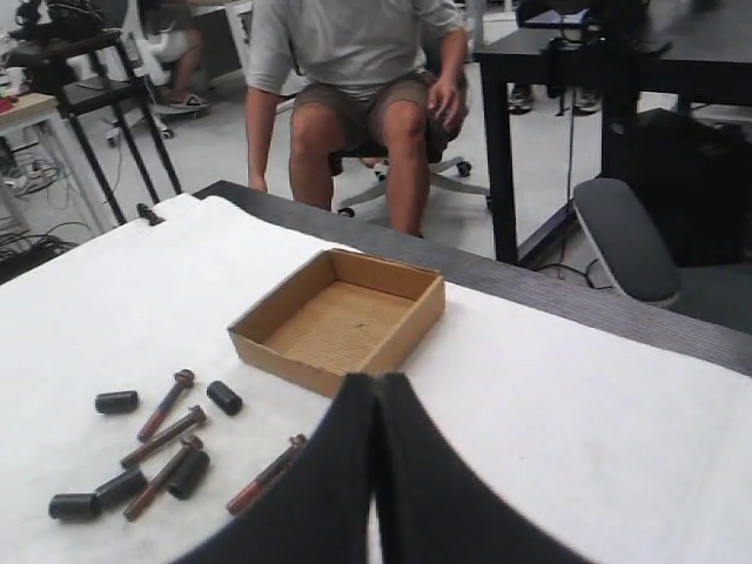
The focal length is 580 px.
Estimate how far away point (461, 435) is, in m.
0.456
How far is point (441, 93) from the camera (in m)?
1.411
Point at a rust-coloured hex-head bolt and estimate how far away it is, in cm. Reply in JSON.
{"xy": [183, 378], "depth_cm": 54.7}
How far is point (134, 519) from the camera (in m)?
0.436
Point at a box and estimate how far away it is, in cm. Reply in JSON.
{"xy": [354, 311], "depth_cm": 60.8}
